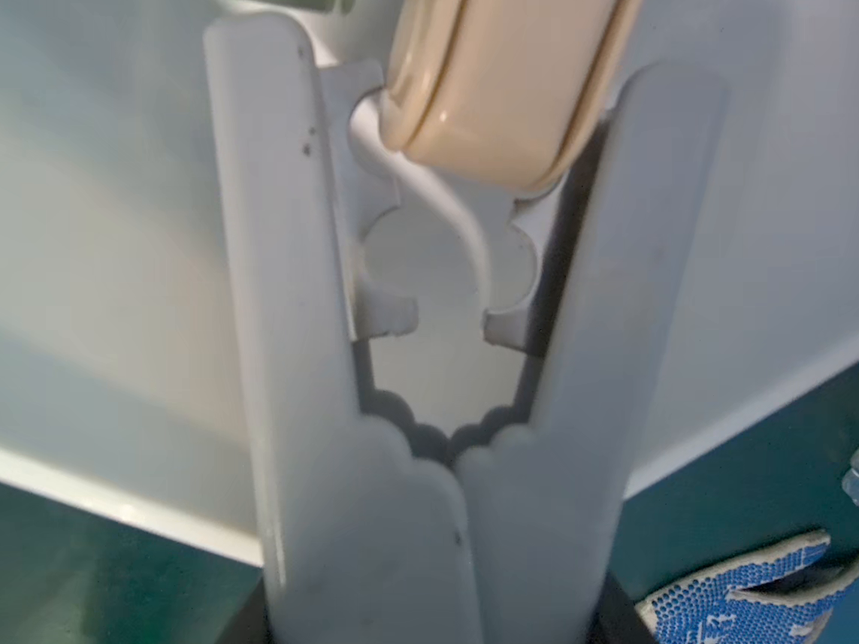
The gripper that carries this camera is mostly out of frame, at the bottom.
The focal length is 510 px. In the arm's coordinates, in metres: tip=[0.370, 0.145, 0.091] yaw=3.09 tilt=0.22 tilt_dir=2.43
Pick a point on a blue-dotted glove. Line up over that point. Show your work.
Blue-dotted glove: pixel (719, 616)
Spot straight below the gripper: (376, 327)
Gap right in the picture: about 0.209 m
Gap up in the picture: about -0.228 m
Picture right, in the arm's axes = (cos(yaw), sin(yaw)) = (cos(3.09), sin(3.09)) = (-0.999, 0.052)
Picture up, in the arm's axes = (-sin(yaw), cos(yaw)) = (-0.052, -0.999)
Move = gap right * picture right + gap up * picture up = 0.209 * (-0.999, 0.052) + (-0.228) * (-0.052, -0.999) = (-0.197, 0.239) m
Goal = tip + move = (0.370, 0.145) + (-0.197, 0.239) = (0.173, 0.384) m
Distance to move = sqrt((-0.197)^2 + 0.239^2) = 0.310 m
Lined up before moving (within 0.02 m)? 0.310 >= 0.02, so no
